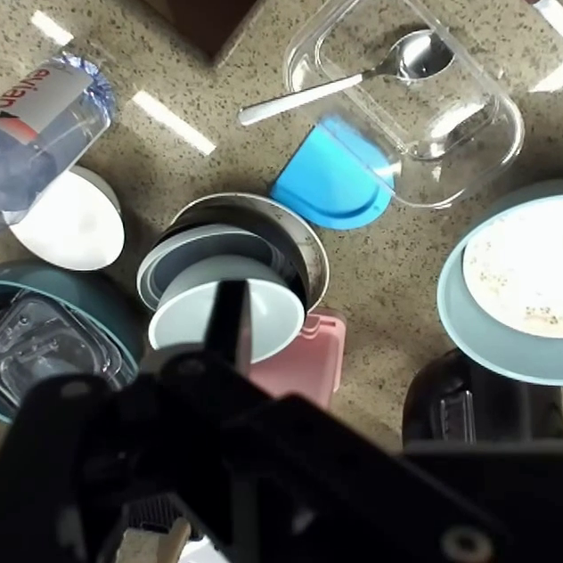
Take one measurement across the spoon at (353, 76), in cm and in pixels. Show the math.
Real size ≈ 17.7 cm
Endpoints: (239, 115), (446, 46)
Size in the image = sqrt((446 - 239)^2 + (115 - 46)^2) = 218 px
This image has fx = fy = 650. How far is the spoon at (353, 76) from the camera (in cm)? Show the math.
Depth = focal length * real size / size in the image = 650 * 17.7 / 218 = 52.8 cm
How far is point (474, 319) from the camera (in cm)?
64.1
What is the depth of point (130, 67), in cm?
60.4
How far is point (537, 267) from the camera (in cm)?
62.2
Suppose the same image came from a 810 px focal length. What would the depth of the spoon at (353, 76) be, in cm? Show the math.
Depth = focal length * real size / size in the image = 810 * 17.7 / 218 = 65.8 cm
